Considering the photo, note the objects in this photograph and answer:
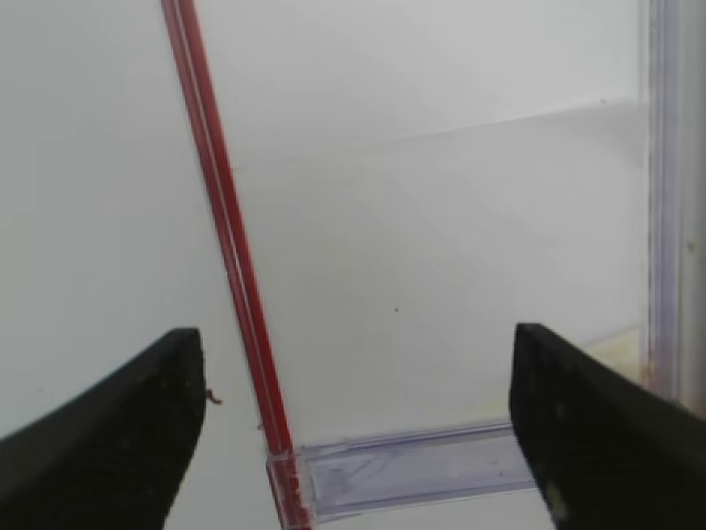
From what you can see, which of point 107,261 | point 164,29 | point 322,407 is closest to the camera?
point 164,29

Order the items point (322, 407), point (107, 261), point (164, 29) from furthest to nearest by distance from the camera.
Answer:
point (322, 407) > point (107, 261) > point (164, 29)

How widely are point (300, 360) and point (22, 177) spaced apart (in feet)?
0.423

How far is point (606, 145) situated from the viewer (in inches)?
7.88

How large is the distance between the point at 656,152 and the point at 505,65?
66mm

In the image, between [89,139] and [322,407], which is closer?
[89,139]

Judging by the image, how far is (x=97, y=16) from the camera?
0.618ft

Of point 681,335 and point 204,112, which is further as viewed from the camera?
point 681,335

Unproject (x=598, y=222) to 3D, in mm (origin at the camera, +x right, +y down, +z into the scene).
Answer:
(94, -6, 209)

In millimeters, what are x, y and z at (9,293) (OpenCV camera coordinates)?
(-139, 22, 220)

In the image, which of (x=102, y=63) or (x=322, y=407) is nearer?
(x=102, y=63)

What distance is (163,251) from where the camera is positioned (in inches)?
8.44

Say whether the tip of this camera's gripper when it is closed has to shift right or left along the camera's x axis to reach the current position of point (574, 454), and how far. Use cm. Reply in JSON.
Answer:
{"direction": "right", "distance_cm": 3.6}

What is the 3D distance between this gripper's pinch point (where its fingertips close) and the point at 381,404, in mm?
123

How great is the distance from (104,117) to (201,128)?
35 mm

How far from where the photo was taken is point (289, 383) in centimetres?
23.3

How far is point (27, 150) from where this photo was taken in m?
0.203

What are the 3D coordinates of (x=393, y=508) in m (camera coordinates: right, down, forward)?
(0.018, 0.125, 0.253)

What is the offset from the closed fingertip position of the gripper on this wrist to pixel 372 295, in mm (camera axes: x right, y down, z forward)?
(6, -5, 99)

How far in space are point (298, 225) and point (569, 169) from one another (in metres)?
0.105

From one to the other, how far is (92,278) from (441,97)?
15.4 cm

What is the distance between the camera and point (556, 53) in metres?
0.191

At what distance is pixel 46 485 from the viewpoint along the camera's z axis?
0.062m

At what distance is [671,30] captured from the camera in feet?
0.617

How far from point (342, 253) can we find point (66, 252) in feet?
0.356

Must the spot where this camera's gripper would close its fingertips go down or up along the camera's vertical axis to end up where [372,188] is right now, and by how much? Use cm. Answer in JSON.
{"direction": "up", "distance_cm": 4.7}

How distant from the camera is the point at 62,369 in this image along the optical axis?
231mm
